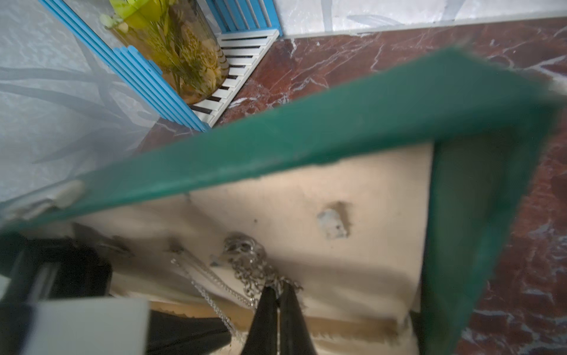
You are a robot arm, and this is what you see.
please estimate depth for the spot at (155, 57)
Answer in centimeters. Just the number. 38
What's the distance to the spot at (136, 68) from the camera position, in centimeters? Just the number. 33
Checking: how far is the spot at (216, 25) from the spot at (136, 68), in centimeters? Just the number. 35
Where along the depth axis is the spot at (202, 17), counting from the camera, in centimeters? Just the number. 39
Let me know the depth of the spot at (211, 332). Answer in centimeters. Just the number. 12
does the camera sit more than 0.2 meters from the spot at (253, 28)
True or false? True.
